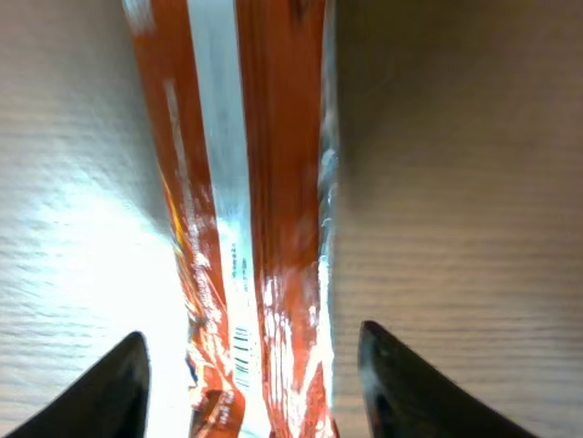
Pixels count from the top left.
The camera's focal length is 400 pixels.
Q1. How far am I from the packet seen at (236, 55), measured at the fingertips?
A1. around 6.9cm

